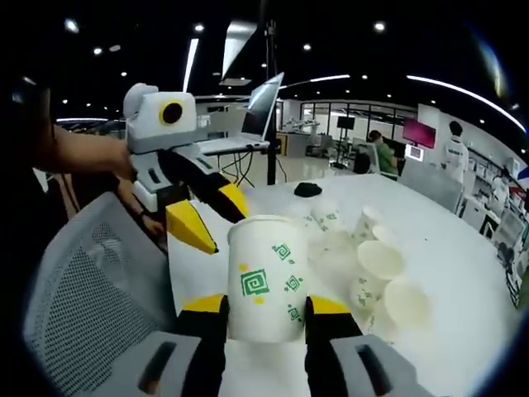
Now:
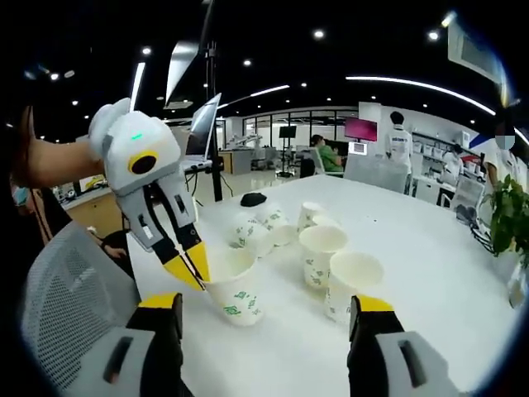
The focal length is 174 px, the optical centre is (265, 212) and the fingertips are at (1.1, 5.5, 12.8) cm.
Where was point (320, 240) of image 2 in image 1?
[380, 263]
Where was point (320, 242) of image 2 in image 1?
[379, 265]
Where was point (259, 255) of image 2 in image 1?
[307, 257]
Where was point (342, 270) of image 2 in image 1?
[394, 303]
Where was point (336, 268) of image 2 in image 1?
[389, 300]
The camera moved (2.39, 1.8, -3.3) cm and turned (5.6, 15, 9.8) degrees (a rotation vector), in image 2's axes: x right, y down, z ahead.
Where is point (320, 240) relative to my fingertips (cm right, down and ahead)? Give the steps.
In image 1: (380, 263)
Lens distortion: too large to triangulate
Depth ~ 24.7 cm
Right of the camera ~ 8.1 cm
Down from the camera ~ 4.1 cm
Offset = (right, down, depth) - fingertips = (8.1, 4.1, 24.7) - (1.1, 5.5, 12.8) = (7.0, -1.4, 11.9) cm
Is that point where the fingertips would close? no
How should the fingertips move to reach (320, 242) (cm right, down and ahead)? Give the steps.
In image 1: (379, 265)
Lens distortion: too large to triangulate
Depth ~ 24.3 cm
Right of the camera ~ 8.0 cm
Down from the camera ~ 4.4 cm
Offset = (right, down, depth) - fingertips = (8.0, 4.4, 24.3) - (1.1, 5.5, 12.8) = (6.9, -1.1, 11.5) cm
Is that point where the fingertips would close? no
